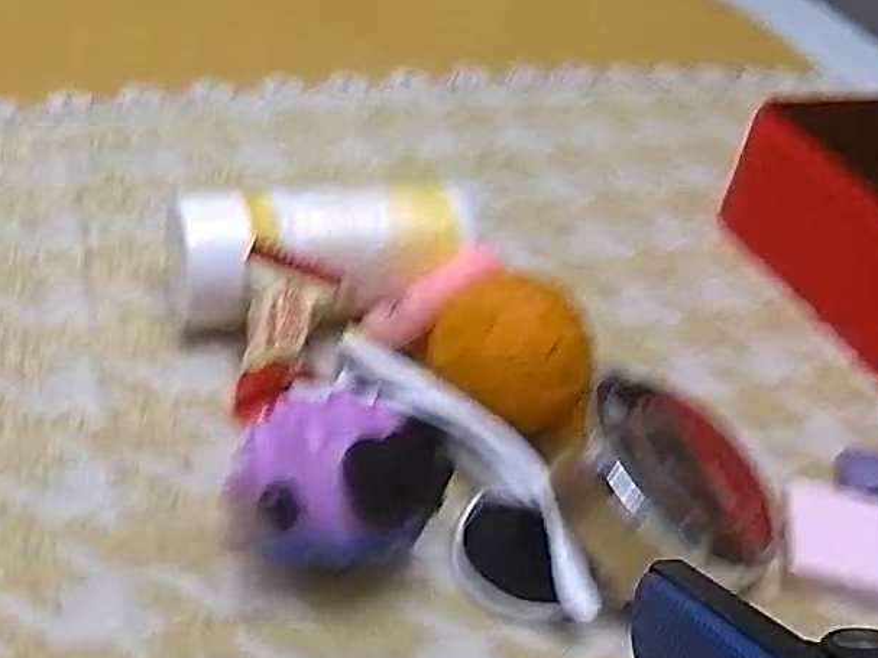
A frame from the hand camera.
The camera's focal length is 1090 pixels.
Q1. Is it the orange ball or the purple toy at (340, 476) that's farther from the camera?
1) the purple toy
2) the orange ball
A1. 2

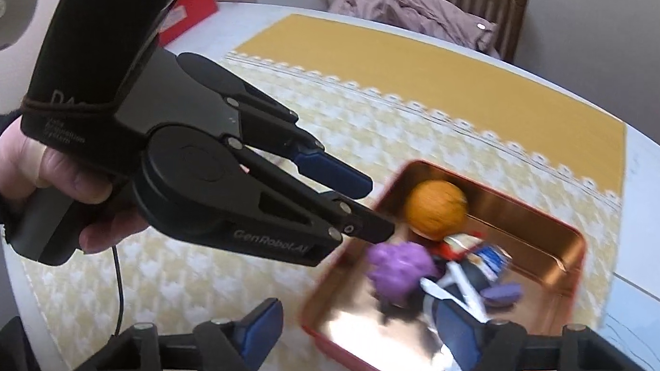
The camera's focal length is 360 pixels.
Q2. Is it the red box at (195, 5) or the purple toy at (399, 266) that's farther from the camera?
1) the red box
2) the purple toy
A2. 1

